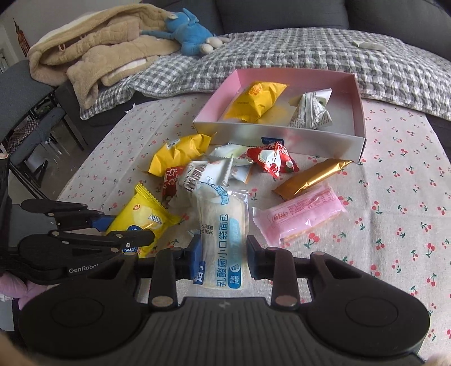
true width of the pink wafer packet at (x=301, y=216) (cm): 3.7
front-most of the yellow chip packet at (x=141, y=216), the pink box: yellow chip packet
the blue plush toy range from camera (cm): 62.9
